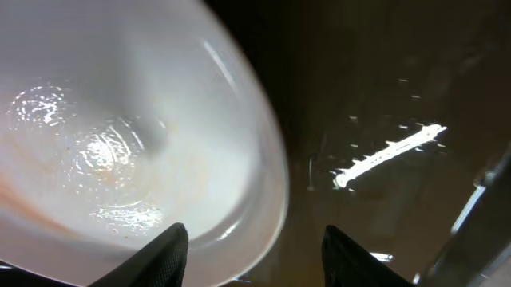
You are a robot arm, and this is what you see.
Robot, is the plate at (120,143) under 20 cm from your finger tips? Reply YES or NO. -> YES.
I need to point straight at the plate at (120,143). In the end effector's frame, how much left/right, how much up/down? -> Left 5.9 cm / up 2.3 cm.
